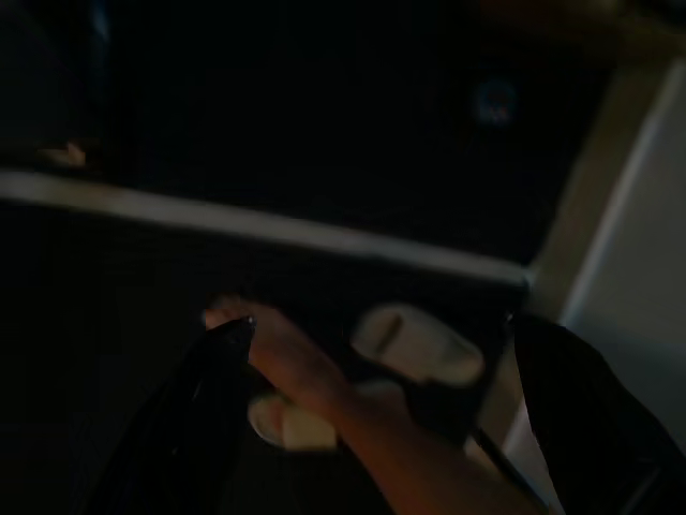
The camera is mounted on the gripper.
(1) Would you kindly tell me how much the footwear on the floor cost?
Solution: Sorry, the photo can't tell that.
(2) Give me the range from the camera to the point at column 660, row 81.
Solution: 54.9 cm, roughly.
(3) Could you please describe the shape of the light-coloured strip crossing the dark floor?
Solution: It is long, narrow and straight.
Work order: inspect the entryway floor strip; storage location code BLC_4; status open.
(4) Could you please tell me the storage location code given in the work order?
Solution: BLC_4
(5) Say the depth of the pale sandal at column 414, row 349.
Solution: It's 61.6 cm away.
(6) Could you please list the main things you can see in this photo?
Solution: Bare foot, pale sandals, dark gripper fingers, light strip, dark floor
